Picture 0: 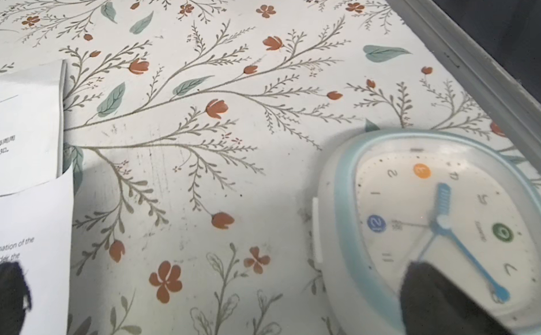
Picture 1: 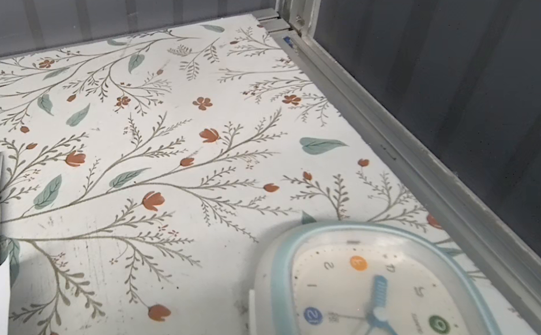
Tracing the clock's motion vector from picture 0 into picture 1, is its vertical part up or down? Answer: down
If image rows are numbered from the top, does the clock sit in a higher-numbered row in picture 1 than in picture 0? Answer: yes
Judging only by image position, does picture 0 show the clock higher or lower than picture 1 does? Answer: higher
